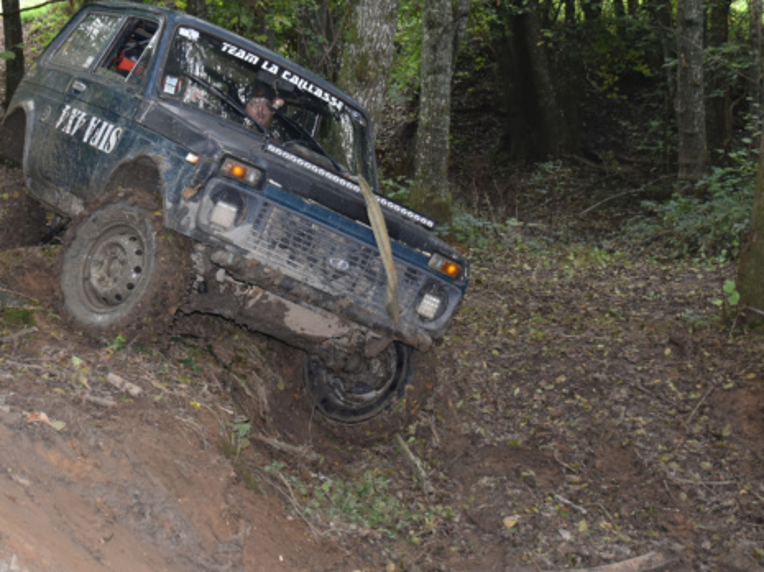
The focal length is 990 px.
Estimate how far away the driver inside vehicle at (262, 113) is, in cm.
664.8
